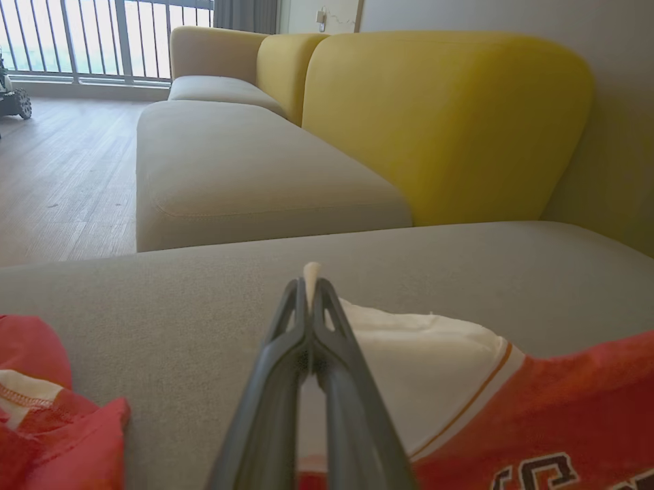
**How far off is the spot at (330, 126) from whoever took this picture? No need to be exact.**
It's 129 cm away.

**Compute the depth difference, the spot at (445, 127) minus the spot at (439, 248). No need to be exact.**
My estimate is 26 cm.

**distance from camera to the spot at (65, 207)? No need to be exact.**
I'd say 120 cm.

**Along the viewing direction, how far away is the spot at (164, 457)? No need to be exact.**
Estimated at 18 cm.

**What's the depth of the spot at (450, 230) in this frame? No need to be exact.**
The depth is 54 cm.

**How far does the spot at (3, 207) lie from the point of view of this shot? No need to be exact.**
The spot at (3, 207) sits about 114 cm away.

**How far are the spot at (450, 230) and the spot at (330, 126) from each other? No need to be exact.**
Close to 88 cm.

